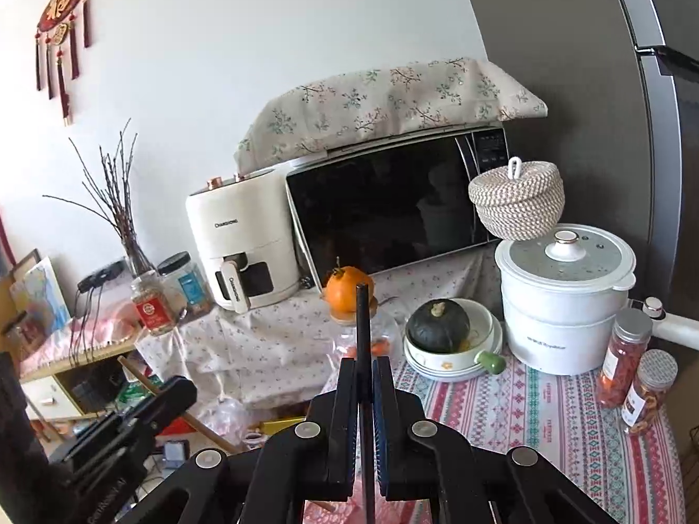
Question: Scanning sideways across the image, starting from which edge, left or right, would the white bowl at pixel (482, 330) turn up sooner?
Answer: Right

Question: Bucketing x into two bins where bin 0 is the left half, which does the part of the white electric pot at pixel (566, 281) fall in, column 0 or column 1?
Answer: Column 1

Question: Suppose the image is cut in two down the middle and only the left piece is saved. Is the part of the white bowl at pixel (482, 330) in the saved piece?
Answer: No

